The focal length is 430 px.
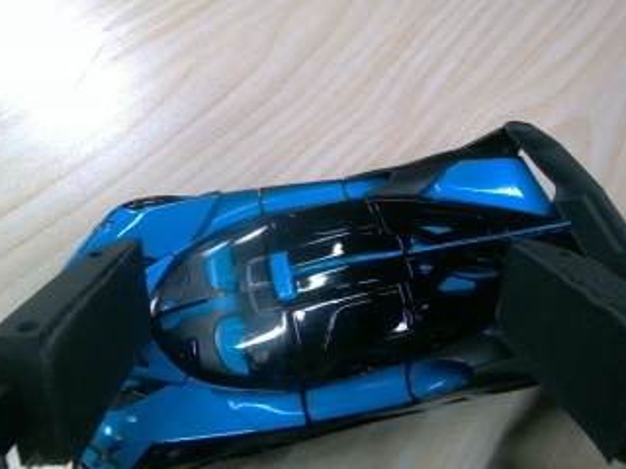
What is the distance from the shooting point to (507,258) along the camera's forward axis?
87mm

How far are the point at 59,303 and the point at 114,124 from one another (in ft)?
0.36

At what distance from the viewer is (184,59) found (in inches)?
6.91

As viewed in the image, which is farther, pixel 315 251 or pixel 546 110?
pixel 546 110

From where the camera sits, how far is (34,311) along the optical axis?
0.199 ft

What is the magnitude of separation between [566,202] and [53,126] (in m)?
0.17

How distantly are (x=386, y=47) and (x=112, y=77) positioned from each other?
0.388 feet

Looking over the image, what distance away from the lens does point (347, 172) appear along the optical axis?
15.4 centimetres

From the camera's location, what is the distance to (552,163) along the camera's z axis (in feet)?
0.40

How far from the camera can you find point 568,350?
73mm

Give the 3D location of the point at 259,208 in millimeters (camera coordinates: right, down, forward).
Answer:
(-15, -7, 115)

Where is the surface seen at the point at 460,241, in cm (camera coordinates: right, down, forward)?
(3.6, 0.2, 10.8)

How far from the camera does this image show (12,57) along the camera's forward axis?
16.7cm

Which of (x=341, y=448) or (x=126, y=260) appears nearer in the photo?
(x=126, y=260)

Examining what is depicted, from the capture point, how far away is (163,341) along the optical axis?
94 mm

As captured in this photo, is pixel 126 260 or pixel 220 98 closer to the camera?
pixel 126 260

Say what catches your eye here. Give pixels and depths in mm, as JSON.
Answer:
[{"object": "car", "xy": [308, 301], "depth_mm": 92}]

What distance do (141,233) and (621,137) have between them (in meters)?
0.18
